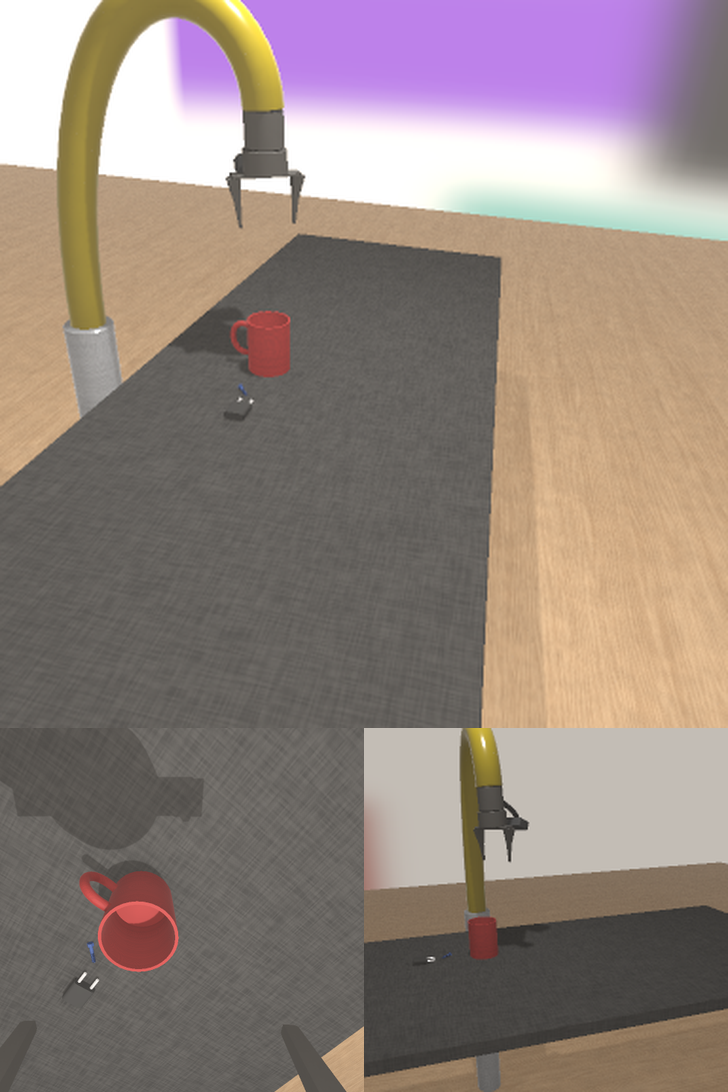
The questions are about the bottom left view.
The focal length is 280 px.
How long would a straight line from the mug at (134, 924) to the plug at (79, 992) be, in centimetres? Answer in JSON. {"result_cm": 12.4}
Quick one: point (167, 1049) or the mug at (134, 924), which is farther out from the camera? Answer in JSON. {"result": "point (167, 1049)"}
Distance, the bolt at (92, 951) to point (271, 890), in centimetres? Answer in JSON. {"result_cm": 23.7}
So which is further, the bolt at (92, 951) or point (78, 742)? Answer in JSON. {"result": "bolt at (92, 951)"}
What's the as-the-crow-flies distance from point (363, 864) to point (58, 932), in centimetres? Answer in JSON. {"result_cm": 37.7}
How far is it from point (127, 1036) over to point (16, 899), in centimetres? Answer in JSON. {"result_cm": 26.1}
